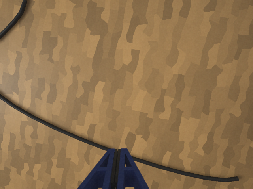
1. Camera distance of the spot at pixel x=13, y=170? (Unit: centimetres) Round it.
26
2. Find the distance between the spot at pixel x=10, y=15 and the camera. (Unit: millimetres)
223
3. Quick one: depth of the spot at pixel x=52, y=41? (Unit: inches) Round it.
9
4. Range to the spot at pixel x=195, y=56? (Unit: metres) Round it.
0.20
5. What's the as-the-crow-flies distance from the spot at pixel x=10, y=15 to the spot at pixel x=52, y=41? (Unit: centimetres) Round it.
6
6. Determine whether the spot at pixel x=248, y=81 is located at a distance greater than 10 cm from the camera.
yep
